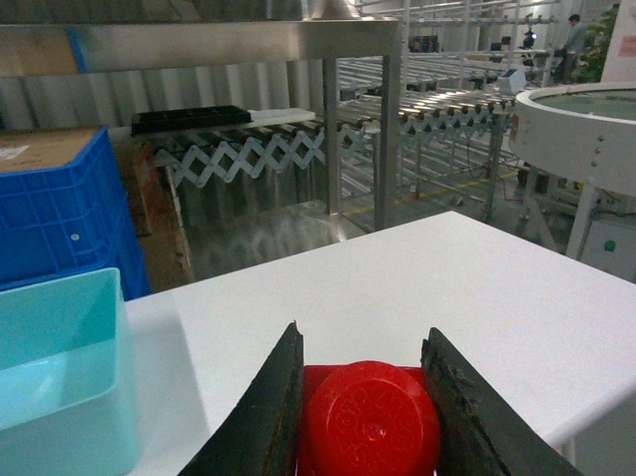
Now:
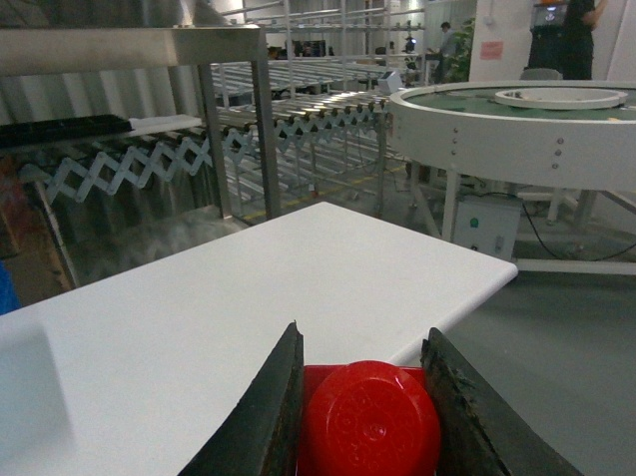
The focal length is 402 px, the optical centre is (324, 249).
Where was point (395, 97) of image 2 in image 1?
[523, 97]
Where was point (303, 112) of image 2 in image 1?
[417, 110]
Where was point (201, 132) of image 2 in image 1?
[314, 126]
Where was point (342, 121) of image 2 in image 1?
[458, 121]
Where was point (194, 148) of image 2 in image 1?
[307, 142]
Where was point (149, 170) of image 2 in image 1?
[263, 161]
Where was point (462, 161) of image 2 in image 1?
[604, 174]
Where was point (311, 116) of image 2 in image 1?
[425, 115]
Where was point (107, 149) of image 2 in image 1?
[227, 138]
